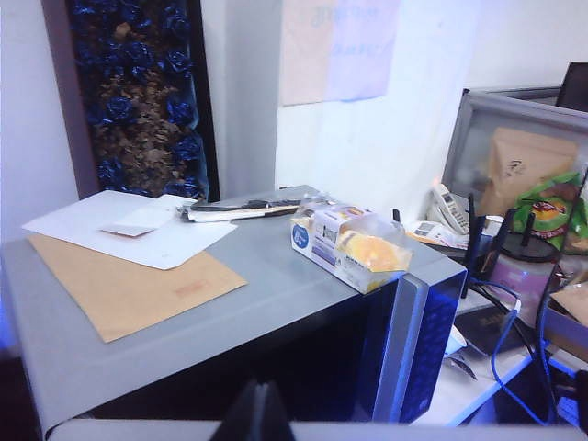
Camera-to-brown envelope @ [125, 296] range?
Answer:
About 39.6 cm.
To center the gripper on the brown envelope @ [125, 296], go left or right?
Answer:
I'd say left.
